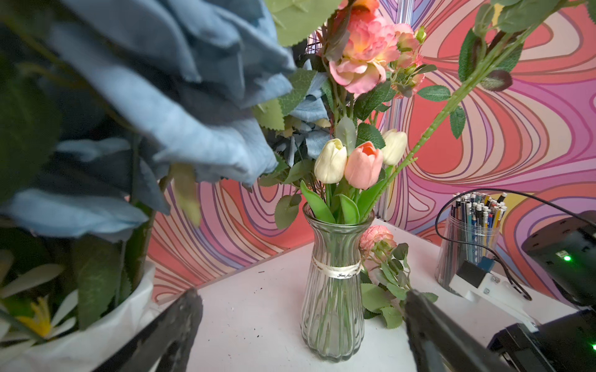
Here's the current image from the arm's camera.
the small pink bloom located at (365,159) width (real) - 31 mm
